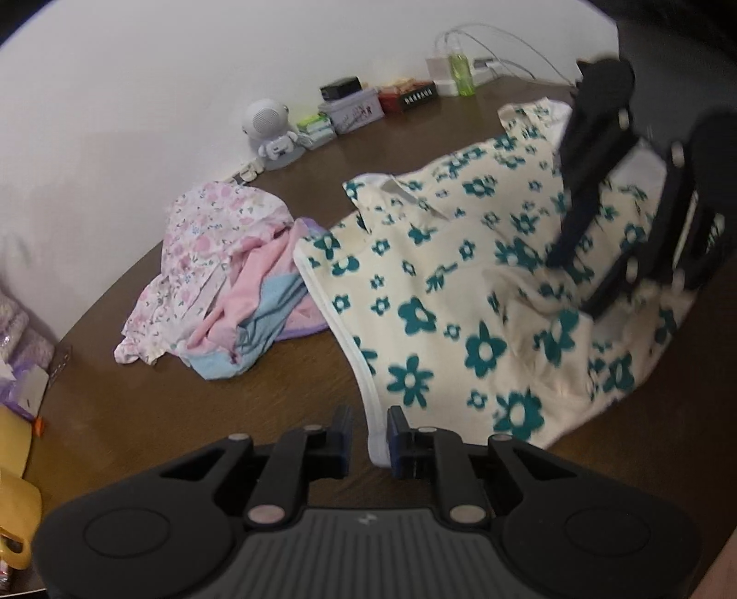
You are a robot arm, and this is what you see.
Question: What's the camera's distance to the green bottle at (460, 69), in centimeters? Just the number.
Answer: 51

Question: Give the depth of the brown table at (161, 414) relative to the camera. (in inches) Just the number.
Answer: 11

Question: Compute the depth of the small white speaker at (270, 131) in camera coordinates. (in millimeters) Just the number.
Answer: 508

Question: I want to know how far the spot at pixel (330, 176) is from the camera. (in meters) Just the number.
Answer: 0.45

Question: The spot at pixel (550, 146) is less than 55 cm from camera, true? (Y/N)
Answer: Y

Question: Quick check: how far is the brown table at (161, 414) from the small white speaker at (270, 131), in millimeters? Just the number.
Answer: 489

